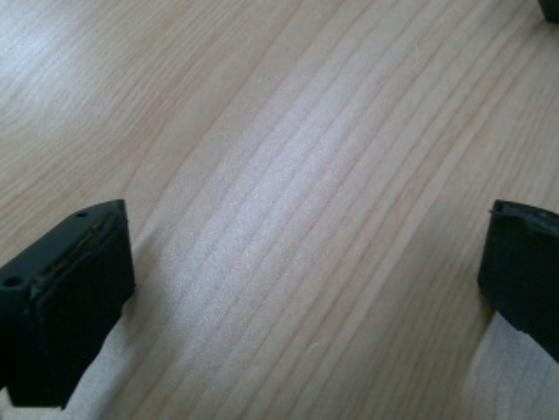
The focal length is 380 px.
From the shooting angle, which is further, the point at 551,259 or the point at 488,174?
the point at 488,174

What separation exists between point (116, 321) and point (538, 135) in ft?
0.413

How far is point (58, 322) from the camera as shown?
0.061 m

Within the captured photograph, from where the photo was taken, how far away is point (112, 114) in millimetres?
117

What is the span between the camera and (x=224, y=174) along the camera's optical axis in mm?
109

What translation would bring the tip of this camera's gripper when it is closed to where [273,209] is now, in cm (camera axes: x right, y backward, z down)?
(-0.8, 0.6, -0.2)

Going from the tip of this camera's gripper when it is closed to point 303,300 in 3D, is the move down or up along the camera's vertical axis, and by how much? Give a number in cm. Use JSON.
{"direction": "down", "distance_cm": 2.1}

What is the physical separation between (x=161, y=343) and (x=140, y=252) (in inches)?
0.96

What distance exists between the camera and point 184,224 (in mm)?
104

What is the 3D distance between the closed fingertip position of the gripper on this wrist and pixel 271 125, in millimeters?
29

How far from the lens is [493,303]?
9.2 cm

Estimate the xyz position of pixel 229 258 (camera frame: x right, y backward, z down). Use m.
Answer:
(-0.013, -0.100, 0.013)

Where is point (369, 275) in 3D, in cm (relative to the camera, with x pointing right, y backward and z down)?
(2.3, -9.8, 1.7)

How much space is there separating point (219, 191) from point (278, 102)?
3.5 centimetres

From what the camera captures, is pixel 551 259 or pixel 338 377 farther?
pixel 338 377

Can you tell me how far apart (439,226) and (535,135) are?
44mm

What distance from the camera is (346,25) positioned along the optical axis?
13.1 cm

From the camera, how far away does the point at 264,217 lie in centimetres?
10.4

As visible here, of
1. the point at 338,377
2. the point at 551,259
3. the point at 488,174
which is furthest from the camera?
the point at 488,174

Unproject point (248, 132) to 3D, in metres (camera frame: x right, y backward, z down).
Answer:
(-0.009, -0.114, -0.023)

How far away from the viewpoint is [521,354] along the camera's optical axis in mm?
92

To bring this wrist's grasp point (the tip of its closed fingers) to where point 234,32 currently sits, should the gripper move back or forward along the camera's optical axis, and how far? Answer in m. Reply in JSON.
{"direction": "forward", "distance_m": 0.018}

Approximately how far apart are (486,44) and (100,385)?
0.153m

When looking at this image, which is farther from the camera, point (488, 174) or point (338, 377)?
point (488, 174)

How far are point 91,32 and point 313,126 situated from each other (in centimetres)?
8.6

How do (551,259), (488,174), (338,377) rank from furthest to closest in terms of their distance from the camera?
(488,174) > (338,377) > (551,259)

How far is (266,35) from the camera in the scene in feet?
0.423
